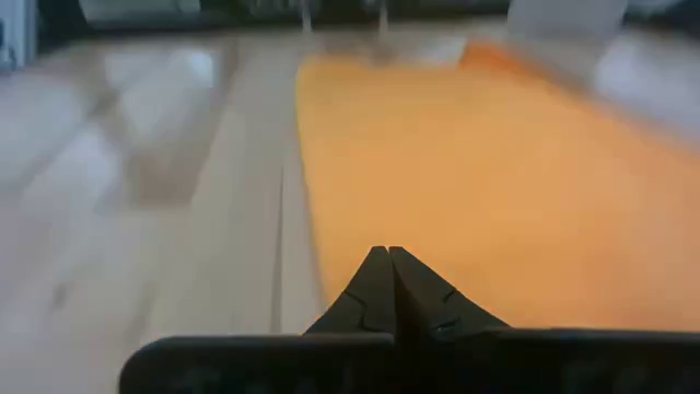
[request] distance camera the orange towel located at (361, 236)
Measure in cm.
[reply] roughly 14.4 cm
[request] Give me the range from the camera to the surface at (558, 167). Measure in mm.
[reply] roughly 184 mm
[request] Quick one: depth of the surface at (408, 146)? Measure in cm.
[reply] roughly 20.7 cm
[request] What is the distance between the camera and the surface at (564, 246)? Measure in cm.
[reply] roughly 13.7 cm
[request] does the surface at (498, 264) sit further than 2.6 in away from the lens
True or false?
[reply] true
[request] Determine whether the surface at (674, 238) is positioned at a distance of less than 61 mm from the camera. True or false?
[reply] false
